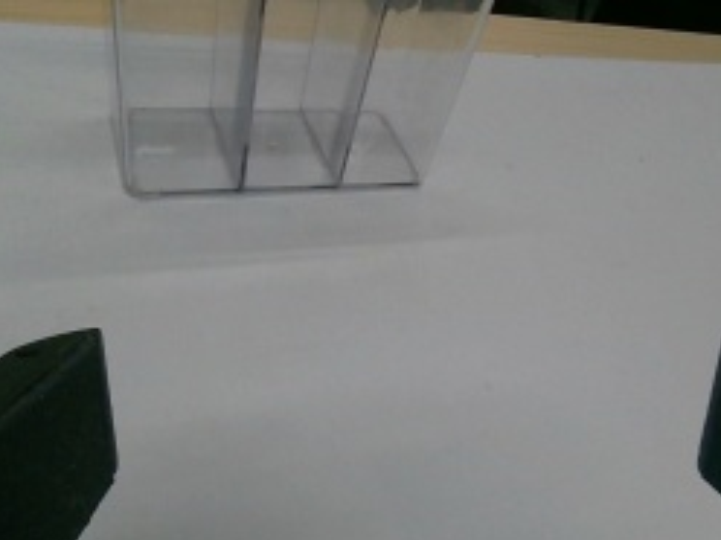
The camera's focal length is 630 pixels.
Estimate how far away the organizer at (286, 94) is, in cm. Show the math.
Physical span ≈ 12.3 cm
Edge pixels: (117, 98), (454, 98)
Apparent span = 454 − 117 = 337 px
Distance from the camera = focal length × physical span ÷ apparent span = 630 × 12.3 ÷ 337 = 23.0 cm
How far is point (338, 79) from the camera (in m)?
0.222
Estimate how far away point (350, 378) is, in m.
0.206
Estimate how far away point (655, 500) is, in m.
0.206
